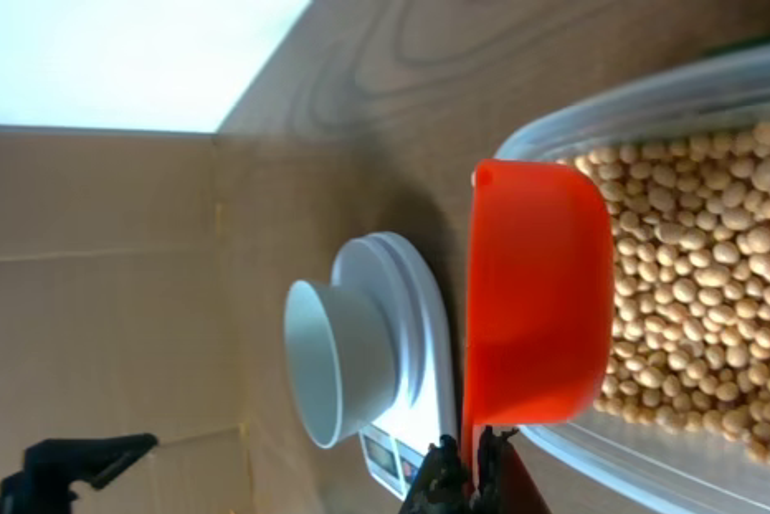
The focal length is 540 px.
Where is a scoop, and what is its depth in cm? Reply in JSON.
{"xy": [539, 240], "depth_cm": 10.7}
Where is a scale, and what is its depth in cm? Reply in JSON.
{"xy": [379, 265], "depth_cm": 37.4}
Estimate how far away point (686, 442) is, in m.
0.164
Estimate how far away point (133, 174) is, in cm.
99.3
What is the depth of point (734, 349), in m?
0.154
